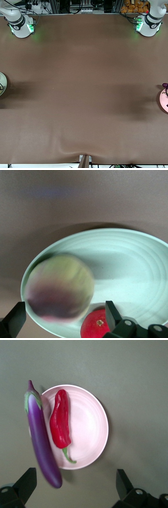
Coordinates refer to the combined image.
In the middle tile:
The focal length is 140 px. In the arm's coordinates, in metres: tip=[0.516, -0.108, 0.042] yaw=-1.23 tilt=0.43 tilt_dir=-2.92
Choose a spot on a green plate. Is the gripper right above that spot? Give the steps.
Green plate: pixel (136, 275)
Where the gripper would land: (65, 303)
Error right in the image ≈ 0.095 m
Error up in the image ≈ 0.014 m
Image right, in the arm's axes = (cos(yaw), sin(yaw)) = (cos(-1.23), sin(-1.23)) = (0.334, -0.942)
Image up, in the arm's axes = (-sin(yaw), cos(yaw)) = (0.942, 0.334)
Move = error right × image right + error up × image up = 0.095 × (0.334, -0.942) + 0.014 × (0.942, 0.334) = (0.045, -0.085) m
Goal = tip + move = (0.516, -0.108) + (0.045, -0.085) = (0.561, -0.193) m
Length of the move = √(0.045² + (-0.085)²) = 0.096 m
Lined up (within 0.02 m)? 0.096 ≥ 0.02, so no
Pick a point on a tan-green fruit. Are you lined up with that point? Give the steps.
Tan-green fruit: pixel (60, 287)
Where the gripper would land: (65, 303)
Error right in the image ≈ -0.002 m
Error up in the image ≈ 0.039 m
Image right, in the arm's axes = (cos(yaw), sin(yaw)) = (cos(-1.23), sin(-1.23)) = (0.334, -0.942)
Image up, in the arm's axes = (-sin(yaw), cos(yaw)) = (0.942, 0.334)
Move = error right × image right + error up × image up = -0.002 × (0.334, -0.942) + 0.039 × (0.942, 0.334) = (0.036, 0.015) m
Goal = tip + move = (0.516, -0.108) + (0.036, 0.015) = (0.552, -0.093) m
Length of the move = √(0.036² + 0.015²) = 0.039 m
Lined up (within 0.02 m)? 0.039 ≥ 0.02, so no
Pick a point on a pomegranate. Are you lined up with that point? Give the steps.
Pomegranate: pixel (96, 327)
Where the gripper would land: (65, 303)
Error right in the image ≈ 0.042 m
Error up in the image ≈ -0.052 m
Image right, in the arm's axes = (cos(yaw), sin(yaw)) = (cos(-1.23), sin(-1.23)) = (0.334, -0.942)
Image up, in the arm's axes = (-sin(yaw), cos(yaw)) = (0.942, 0.334)
Move = error right × image right + error up × image up = 0.042 × (0.334, -0.942) + (-0.052) × (0.942, 0.334) = (-0.035, -0.057) m
Goal = tip + move = (0.516, -0.108) + (-0.035, -0.057) = (0.481, -0.165) m
Length of the move = √((-0.035)² + (-0.057)²) = 0.067 m
Lined up (within 0.02 m)? 0.067 ≥ 0.02, so no
